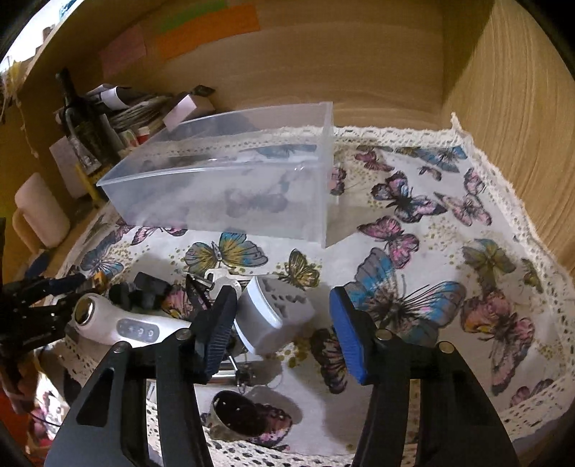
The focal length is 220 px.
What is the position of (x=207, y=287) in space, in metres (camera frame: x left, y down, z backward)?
(0.055, 0.037, -0.156)

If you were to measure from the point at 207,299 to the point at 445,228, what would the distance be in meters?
0.211

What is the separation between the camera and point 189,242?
0.663 ft

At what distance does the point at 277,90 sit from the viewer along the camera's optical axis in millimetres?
328

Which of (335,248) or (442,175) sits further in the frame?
(442,175)

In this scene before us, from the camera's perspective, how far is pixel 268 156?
0.297m

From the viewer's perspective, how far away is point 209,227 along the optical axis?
7.99 inches

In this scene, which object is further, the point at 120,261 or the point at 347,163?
the point at 347,163

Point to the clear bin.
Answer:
[230,187]

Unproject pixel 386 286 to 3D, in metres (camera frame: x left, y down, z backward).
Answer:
(-0.074, 0.034, -0.143)

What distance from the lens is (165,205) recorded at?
0.191m

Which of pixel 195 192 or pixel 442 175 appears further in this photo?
pixel 442 175

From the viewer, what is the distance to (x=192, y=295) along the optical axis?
143 mm

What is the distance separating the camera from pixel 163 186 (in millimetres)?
170

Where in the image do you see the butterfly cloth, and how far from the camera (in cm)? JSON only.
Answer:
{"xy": [449, 273], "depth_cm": 13.3}

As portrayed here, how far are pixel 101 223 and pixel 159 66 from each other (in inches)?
12.71

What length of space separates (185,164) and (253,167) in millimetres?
254

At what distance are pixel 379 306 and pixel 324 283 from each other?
0.043 meters

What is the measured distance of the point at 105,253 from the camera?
21.3cm
